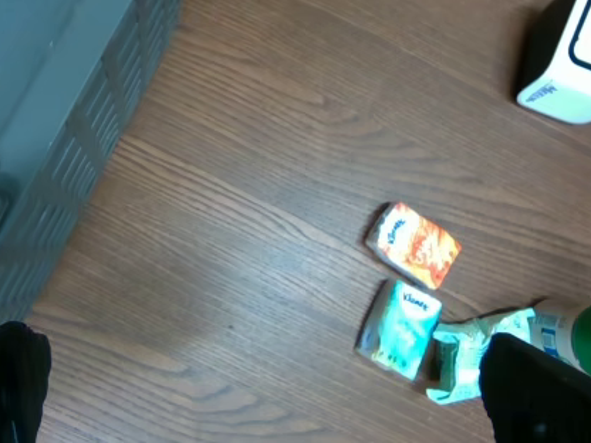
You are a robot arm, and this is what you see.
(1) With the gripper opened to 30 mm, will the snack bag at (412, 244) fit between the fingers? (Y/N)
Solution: N
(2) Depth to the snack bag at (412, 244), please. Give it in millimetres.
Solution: ~422 mm
